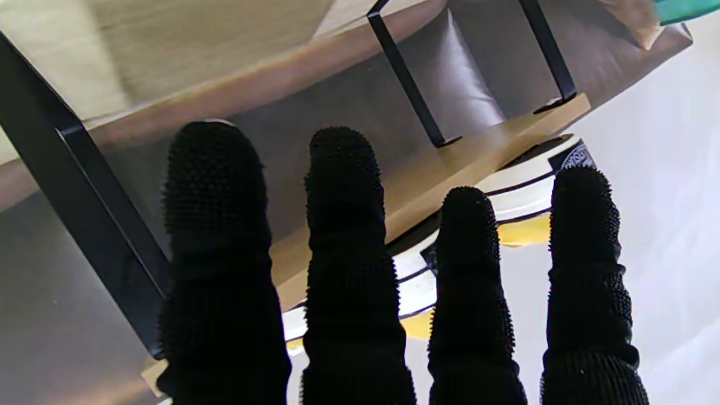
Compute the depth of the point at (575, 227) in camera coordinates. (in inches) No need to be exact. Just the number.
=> 5
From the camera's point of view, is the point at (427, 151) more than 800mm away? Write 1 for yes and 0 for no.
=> 0
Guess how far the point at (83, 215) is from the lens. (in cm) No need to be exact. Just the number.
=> 21
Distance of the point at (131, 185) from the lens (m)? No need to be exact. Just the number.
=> 0.43
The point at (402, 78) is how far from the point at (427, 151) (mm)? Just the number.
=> 82
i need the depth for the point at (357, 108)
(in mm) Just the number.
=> 506
